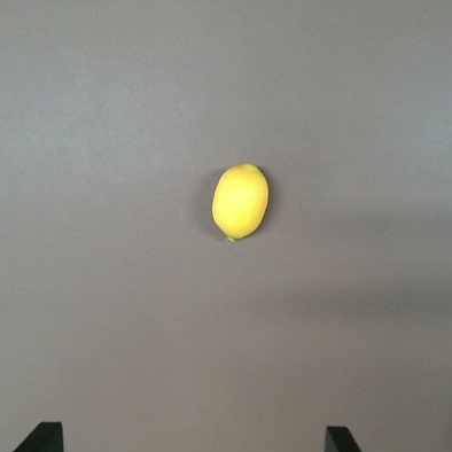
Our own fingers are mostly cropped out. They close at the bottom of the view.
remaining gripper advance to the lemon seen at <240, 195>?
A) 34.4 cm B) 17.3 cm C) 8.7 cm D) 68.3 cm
A
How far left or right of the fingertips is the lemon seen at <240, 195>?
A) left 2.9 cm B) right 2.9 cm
B
